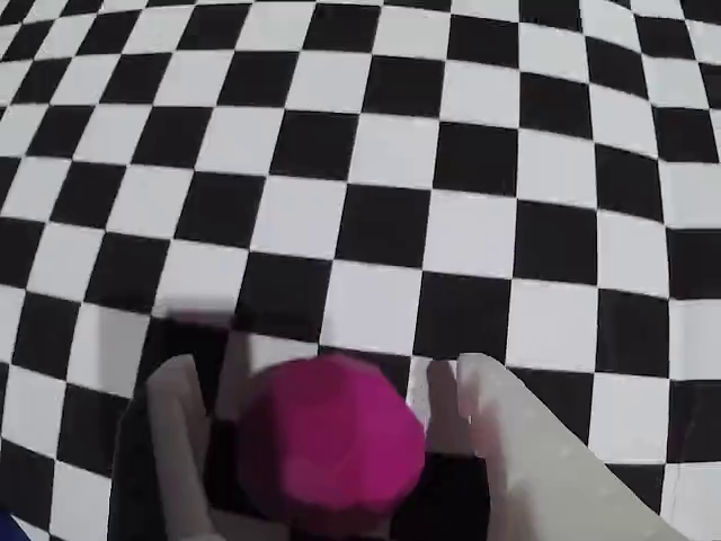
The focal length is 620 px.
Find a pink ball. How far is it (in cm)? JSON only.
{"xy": [331, 444], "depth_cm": 9.1}
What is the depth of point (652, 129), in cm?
15.6
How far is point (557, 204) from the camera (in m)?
0.144
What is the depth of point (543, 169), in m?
0.147
